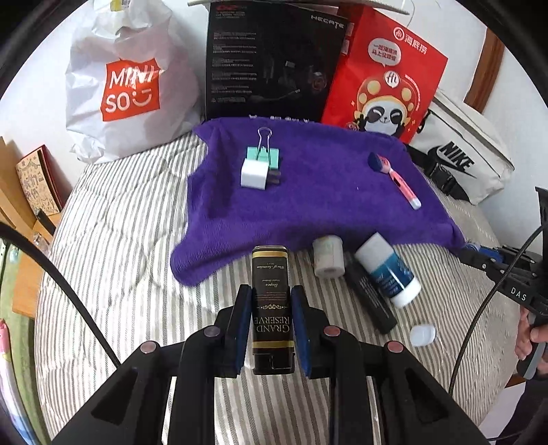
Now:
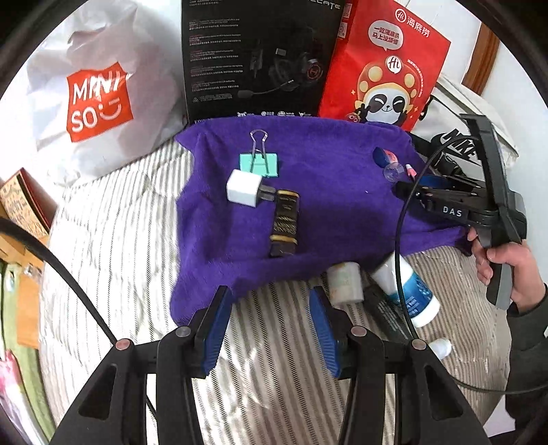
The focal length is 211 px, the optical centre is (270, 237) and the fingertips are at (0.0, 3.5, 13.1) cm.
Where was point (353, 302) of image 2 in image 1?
[335, 273]
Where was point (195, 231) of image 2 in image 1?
[202, 199]
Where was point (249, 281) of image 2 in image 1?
[243, 245]
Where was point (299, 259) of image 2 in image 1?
[289, 233]
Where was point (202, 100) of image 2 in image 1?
[219, 101]
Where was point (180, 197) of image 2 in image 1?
[192, 175]
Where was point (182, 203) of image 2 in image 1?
[193, 178]
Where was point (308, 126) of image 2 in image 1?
[309, 130]
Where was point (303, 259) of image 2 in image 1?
[293, 233]
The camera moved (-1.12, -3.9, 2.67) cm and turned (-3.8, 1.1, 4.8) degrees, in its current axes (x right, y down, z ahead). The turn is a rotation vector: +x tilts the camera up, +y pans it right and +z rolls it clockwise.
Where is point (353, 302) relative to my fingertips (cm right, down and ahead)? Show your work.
Match in image 1: (335, 273)
Lens distortion: too large to triangulate
Depth ≈ 15.9 cm
Right of the camera ≈ 6.8 cm
Down from the camera ≈ 5.4 cm
Offset = (right, down, depth) - fingertips = (6.8, 5.4, 15.9) - (0.0, 3.5, 13.1) = (6.8, 1.9, 2.8) cm
Between the fingers? no
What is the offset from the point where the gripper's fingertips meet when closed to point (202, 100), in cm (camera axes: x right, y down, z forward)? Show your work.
Match in image 1: (219, 101)
Lens distortion: too large to triangulate
Depth ≈ 23.8 cm
Right of the camera ≈ -9.5 cm
Down from the camera ≈ -19.3 cm
Offset = (right, down, depth) - fingertips = (-9.5, -19.3, 23.8) - (0.0, 3.5, 13.1) = (-9.5, -22.8, 10.7) cm
Between the fingers? no
